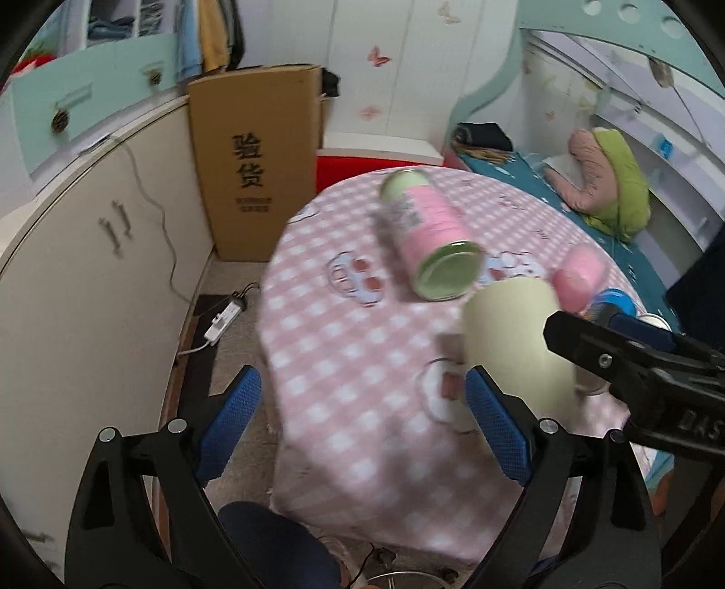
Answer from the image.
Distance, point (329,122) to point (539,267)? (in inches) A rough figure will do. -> They're about 59 in apart.
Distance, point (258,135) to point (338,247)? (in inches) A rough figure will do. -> They're about 31 in apart.
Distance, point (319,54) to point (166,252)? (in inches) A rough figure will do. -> They're about 49 in apart.
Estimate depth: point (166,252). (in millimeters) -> Approximately 739 mm.
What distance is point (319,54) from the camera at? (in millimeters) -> About 1065 mm.
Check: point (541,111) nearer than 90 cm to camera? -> nope
